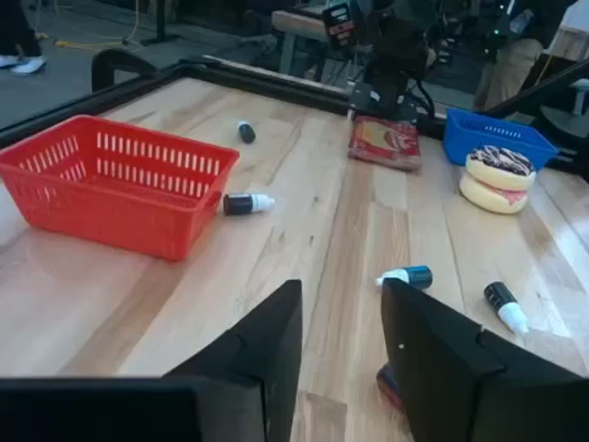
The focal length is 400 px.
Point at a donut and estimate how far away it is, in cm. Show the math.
Position in the image: (500, 167)
Opposite edges: (468, 157), (534, 179)
Size in the image = sqrt((534 - 468)^2 + (179 - 157)^2) = 70 px
Actual size ≈ 8.0 cm
Depth = focal length * actual size / size in the image = 400 * 8.0 / 70 = 45.7 cm
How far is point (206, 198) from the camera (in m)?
0.298
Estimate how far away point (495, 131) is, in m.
0.661
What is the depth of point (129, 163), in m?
0.370
